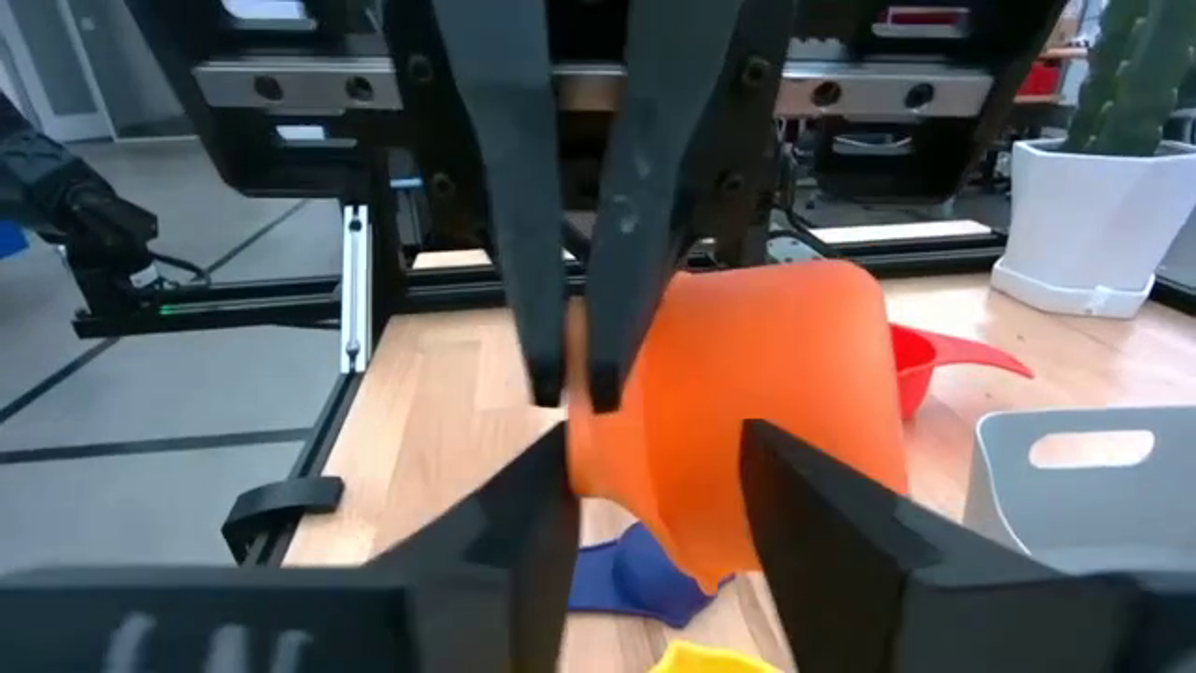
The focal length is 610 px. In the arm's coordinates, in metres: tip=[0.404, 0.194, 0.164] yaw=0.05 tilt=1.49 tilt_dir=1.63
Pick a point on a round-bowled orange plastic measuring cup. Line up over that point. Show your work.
Round-bowled orange plastic measuring cup: at (767, 348)
Where the gripper would land: (659, 442)
Offset right in the image ≈ 0.020 m
Offset up in the image ≈ 0.007 m
Image right, in the arm's axes = (cos(yaw), sin(yaw)) = (cos(0.05), sin(0.05)) = (0.999, 0.050)
Image up, in the arm's axes = (-sin(yaw), cos(yaw)) = (-0.050, 0.999)
Move = offset right × image right + offset up × image up = 0.020 × (0.999, 0.050) + 0.007 × (-0.050, 0.999) = (0.020, 0.008) m
Goal = tip + move = (0.404, 0.194) + (0.020, 0.008) = (0.424, 0.202) m
Distance to move = √(0.020² + 0.008²) = 0.022 m
Lined up already (within 0.02 m)? 0.022 ≥ 0.02, so no
